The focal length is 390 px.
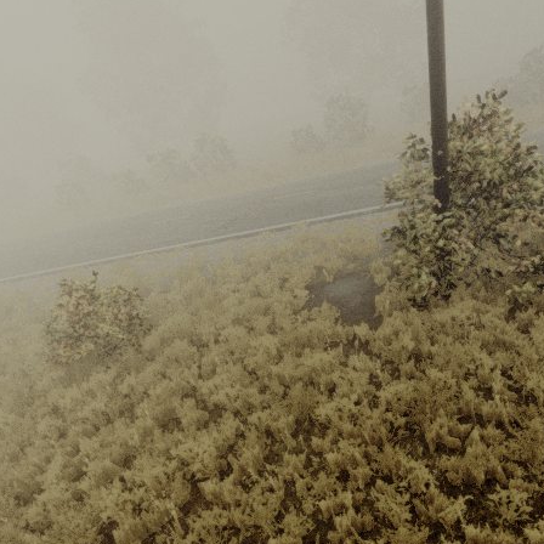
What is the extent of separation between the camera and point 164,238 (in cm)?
1603

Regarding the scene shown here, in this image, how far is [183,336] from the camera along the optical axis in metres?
8.78

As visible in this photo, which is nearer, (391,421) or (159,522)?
(159,522)

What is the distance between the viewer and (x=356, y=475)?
16.3 feet

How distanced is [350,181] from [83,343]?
13051 mm

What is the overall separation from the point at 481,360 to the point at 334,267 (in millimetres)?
4591

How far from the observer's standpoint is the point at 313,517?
4.73 metres

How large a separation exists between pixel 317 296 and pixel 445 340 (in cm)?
358

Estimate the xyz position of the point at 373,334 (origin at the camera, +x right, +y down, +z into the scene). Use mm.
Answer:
(2060, 1271, 7762)

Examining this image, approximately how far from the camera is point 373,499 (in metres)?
4.75

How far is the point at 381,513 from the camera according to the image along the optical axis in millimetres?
4511

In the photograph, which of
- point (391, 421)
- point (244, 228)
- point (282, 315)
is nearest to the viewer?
point (391, 421)

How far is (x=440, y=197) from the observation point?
7.13m

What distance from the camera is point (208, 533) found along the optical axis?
4485 millimetres

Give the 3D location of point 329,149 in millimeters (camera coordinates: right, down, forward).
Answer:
(4448, -9267, 29597)

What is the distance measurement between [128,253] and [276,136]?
2897cm

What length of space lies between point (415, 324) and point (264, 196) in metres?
12.9

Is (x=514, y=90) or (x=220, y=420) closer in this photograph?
(x=220, y=420)

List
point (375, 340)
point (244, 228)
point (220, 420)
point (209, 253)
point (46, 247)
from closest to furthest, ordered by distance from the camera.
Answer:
point (220, 420) → point (375, 340) → point (209, 253) → point (244, 228) → point (46, 247)

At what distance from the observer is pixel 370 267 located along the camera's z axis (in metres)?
9.84

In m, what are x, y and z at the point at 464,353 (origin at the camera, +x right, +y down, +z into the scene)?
(3.21, 1.37, 6.33)

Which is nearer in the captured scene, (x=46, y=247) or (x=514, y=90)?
(x=46, y=247)
